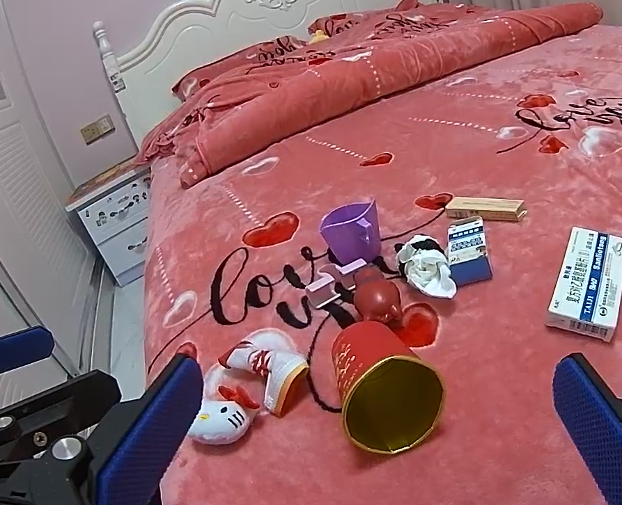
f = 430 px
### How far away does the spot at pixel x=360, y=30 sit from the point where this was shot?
Around 166.9 cm

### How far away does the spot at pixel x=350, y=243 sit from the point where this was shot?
Around 45.6 cm

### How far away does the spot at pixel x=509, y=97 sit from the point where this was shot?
Around 80.3 cm

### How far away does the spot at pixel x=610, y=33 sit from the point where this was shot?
Around 108.7 cm

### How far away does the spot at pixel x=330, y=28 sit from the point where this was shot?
Around 198.1 cm

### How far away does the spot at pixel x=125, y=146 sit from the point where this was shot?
Around 198.7 cm

